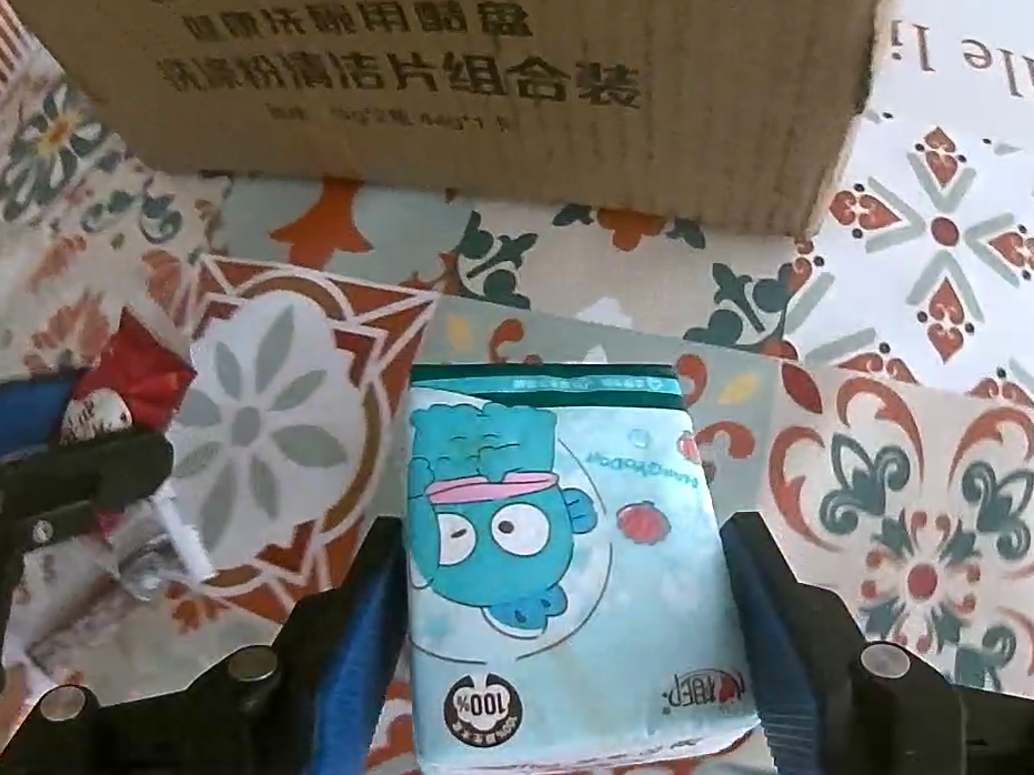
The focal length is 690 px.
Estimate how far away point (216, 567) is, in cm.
16.6
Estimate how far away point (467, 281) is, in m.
0.189
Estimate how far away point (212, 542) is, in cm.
16.9
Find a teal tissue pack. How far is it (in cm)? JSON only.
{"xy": [575, 627], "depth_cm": 9.3}
